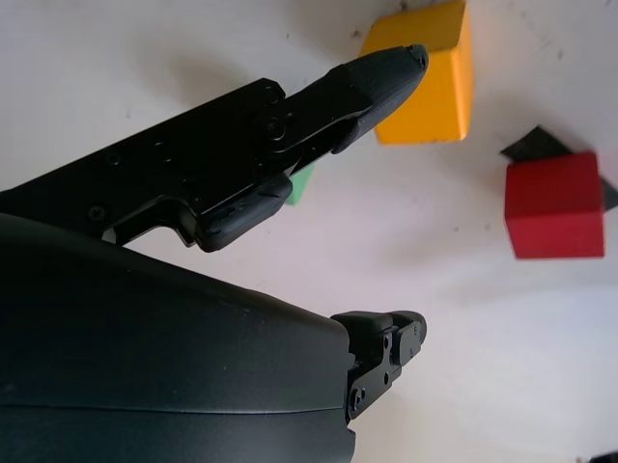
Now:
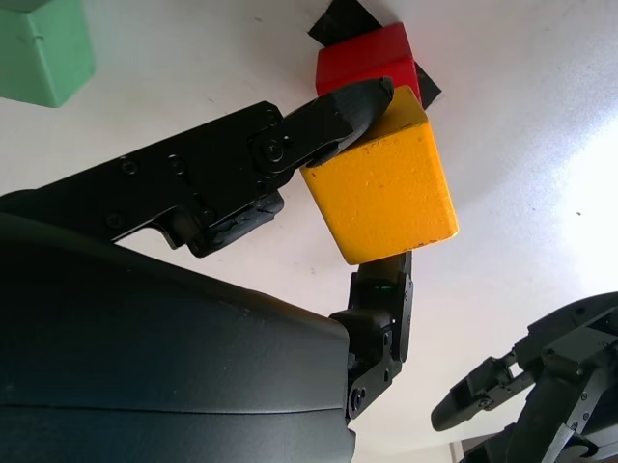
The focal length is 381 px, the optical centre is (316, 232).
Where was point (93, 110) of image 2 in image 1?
[309, 189]
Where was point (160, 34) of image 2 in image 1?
[372, 148]
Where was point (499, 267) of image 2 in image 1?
out of view
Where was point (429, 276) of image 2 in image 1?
[589, 328]
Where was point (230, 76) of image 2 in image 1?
[424, 176]
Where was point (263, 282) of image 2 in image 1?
[420, 307]
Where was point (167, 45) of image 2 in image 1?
[376, 155]
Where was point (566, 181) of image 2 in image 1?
out of view
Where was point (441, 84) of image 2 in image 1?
out of view
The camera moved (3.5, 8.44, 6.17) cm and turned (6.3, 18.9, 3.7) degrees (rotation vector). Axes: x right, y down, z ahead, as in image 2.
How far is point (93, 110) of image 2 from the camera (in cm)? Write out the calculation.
Same point in image 1: (309, 189)
Lens distortion: small
With the camera's turn undone = (309, 189) rotated by (-6.3, -18.9, -3.7) degrees = (177, 235)
Parallax in y = 235 − 110 = 125 px
Pixels from centre = 235 − 232 = 3 px
Depth = (focal length × move down − pixels from centre × move ahead) ÷ parallax = (381 × 8.44 − 3 × 6.17) ÷ 125 = (3215.64 − 18.51) ÷ 125 = 3197.13 ÷ 125 = 25.6 cm
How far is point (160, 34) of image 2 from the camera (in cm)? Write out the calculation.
Same point in image 1: (372, 148)
Lens distortion: small
With the camera's turn undone = (372, 148) rotated by (-6.3, -18.9, -3.7) degrees = (241, 192)
Parallax in y = 192 − 34 = 158 px
Pixels from centre = 192 − 232 = -40 px
Depth = (focal length × move down − pixels from centre × move ahead) ÷ parallax = (381 × 8.44 − (-40) × 6.17) ÷ 158 = (3215.64 − (-246.8)) ÷ 158 = 3462.44 ÷ 158 = 21.9 cm
